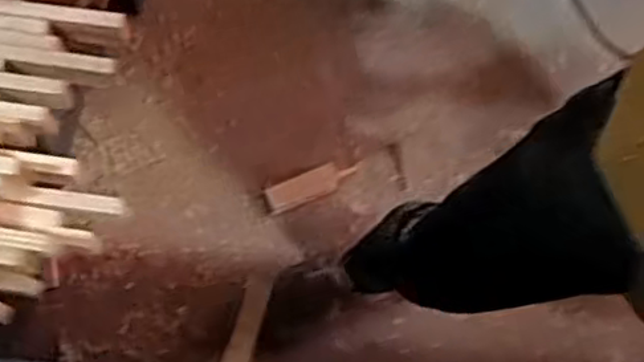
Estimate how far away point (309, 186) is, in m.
1.27
